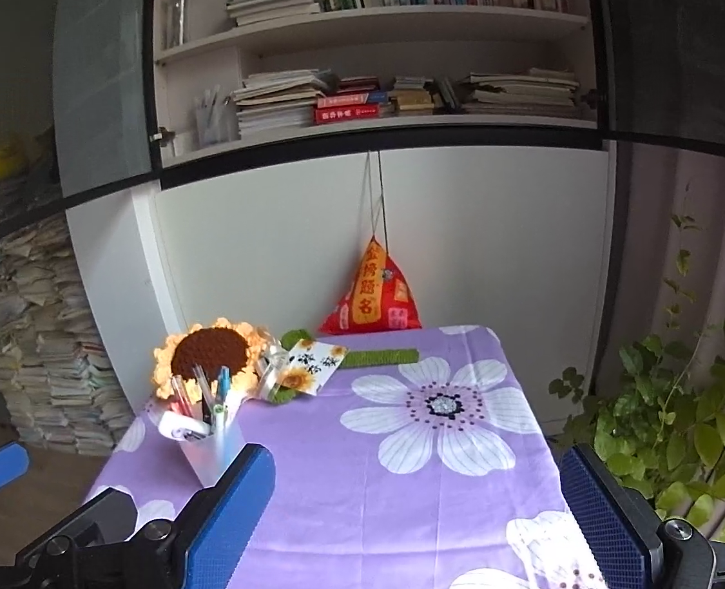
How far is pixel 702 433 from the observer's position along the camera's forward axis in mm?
428

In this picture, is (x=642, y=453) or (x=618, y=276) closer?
(x=642, y=453)

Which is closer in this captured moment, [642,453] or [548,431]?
[642,453]

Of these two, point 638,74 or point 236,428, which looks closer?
point 236,428

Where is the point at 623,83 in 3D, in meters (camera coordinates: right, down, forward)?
(0.554, -0.499, 0.657)

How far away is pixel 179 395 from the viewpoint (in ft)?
1.279

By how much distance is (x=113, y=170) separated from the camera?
2.473ft

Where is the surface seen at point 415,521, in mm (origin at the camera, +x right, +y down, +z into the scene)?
(46, 216, 334)

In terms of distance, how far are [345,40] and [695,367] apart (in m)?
1.094

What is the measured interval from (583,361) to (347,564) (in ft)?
2.943

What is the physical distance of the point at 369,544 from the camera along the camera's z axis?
315 millimetres

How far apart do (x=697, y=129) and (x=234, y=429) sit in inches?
32.45

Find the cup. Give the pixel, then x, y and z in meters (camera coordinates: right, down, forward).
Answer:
[216,449], at (-0.150, 0.148, 0.356)

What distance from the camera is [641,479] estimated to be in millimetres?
467

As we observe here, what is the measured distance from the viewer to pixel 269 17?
0.716 metres

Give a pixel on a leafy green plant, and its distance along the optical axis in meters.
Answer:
(680, 426), 0.460 meters

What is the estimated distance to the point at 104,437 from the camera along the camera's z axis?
113.7cm

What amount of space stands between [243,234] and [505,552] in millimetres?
780

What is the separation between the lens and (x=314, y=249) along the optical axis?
861 millimetres
